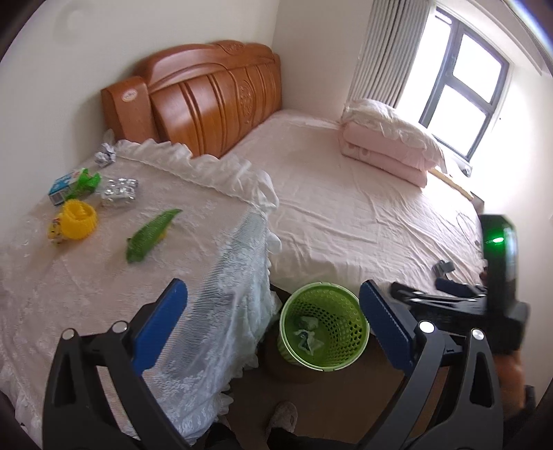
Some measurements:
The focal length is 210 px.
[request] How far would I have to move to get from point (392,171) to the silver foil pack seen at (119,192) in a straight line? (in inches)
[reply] 55
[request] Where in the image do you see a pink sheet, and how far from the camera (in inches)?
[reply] (345,207), 36in
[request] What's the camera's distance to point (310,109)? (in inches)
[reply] 65
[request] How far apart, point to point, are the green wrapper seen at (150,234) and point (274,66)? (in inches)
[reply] 64
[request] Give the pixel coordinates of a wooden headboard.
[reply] (207,97)
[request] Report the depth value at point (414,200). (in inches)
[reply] 42
